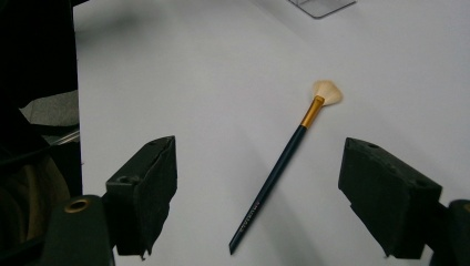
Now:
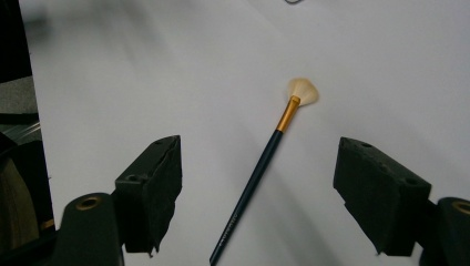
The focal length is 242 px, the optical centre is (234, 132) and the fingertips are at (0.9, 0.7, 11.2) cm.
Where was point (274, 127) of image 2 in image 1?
[298, 123]
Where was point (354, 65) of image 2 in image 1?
[378, 70]
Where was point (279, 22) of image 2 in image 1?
[305, 34]
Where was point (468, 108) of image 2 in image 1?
out of view
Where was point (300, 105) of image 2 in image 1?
[324, 105]
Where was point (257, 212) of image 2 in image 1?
[273, 210]
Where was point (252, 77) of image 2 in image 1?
[277, 79]
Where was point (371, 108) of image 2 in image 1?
[395, 109]
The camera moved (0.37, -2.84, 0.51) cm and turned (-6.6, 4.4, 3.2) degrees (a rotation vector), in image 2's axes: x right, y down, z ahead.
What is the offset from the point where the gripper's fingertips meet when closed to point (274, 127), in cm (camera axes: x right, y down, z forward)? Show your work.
Match in image 1: (298, 123)
Lens distortion: small
Corrected for the turn = (298, 123) rotated by (6.6, -4.4, -3.2) degrees = (278, 92)
Disparity in y = 92 - 127 = -35 px
Pixels from centre = 92 - 132 = -40 px
Depth = (focal length · move down - pixels from centre · move ahead) / disparity = (242 · (-2.84) - (-40) · 0.51) / (-35) = (-687.28 - (-20.4)) / (-35) = -666.88 / (-35) = 19.1 cm
Right of the camera = (x - centre x) · depth / focal length = (274 - 234) · 19.1 / 242 = 3.2 cm
Down from the camera = (y - centre y) · depth / focal length = (127 - 132) · 19.1 / 242 = -0.4 cm
Offset = (right, down, depth) - fingertips = (3.2, -0.4, 19.1) - (0.9, 0.7, 11.2) = (2.3, -1.1, 7.9) cm
Would the fingertips close on that exact spot? no
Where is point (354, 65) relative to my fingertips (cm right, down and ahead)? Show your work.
Match in image 1: (378, 70)
Lens distortion: small
Corrected for the turn = (378, 70) rotated by (6.6, -4.4, -3.2) degrees = (354, 35)
Disparity in y = 35 - 65 = -30 px
Pixels from centre = 35 - 132 = -97 px
Depth = (focal length · move down - pixels from centre · move ahead) / disparity = (242 · (-2.84) - (-97) · 0.51) / (-30) = (-687.28 - (-49.47)) / (-30) = -637.81 / (-30) = 21.3 cm
Right of the camera = (x - centre x) · depth / focal length = (354 - 234) · 21.3 / 242 = 10.6 cm
Down from the camera = (y - centre y) · depth / focal length = (65 - 132) · 21.3 / 242 = -5.9 cm
Offset = (right, down, depth) - fingertips = (10.6, -5.9, 21.3) - (0.9, 0.7, 11.2) = (9.7, -6.6, 10.1) cm
Would the fingertips close on that exact spot? no
